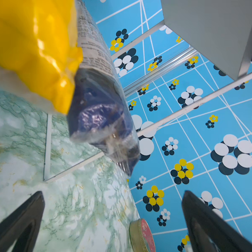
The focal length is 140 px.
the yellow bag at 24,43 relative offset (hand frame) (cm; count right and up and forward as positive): -2.1, +8.7, -2.4
